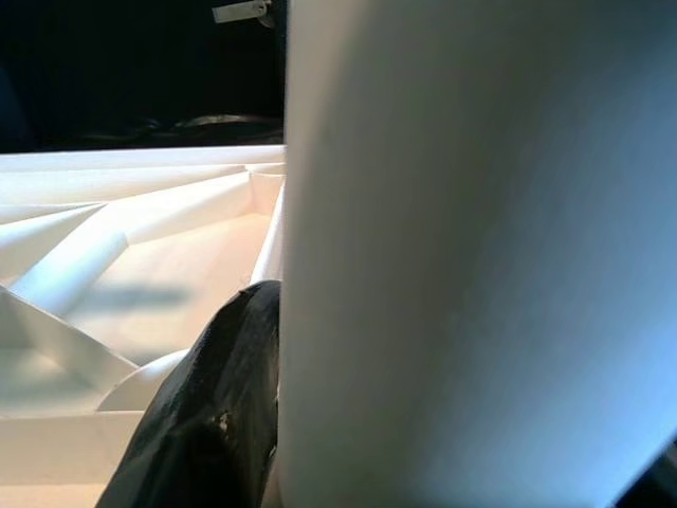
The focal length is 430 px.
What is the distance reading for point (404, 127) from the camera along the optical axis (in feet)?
0.154

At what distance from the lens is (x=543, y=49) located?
1.64 inches

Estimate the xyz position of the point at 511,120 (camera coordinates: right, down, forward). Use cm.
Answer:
(1.8, -1.3, 4.4)

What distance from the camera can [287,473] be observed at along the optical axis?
0.069m

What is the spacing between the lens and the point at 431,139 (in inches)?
1.82

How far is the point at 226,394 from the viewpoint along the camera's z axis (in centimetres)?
6.2

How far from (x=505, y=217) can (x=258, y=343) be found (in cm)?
4.4

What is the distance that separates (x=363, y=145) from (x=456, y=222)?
0.014 m

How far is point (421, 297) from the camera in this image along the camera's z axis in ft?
0.173

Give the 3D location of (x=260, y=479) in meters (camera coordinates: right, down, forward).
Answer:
(-0.012, 0.036, 0.067)

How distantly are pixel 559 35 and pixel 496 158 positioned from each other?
0.013 meters

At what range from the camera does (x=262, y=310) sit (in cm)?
7.7

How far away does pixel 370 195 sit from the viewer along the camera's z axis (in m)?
0.051

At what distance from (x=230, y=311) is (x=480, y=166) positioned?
0.049 metres

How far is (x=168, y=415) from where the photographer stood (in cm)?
6.1

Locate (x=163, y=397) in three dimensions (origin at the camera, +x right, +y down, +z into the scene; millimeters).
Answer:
(-26, 22, 63)
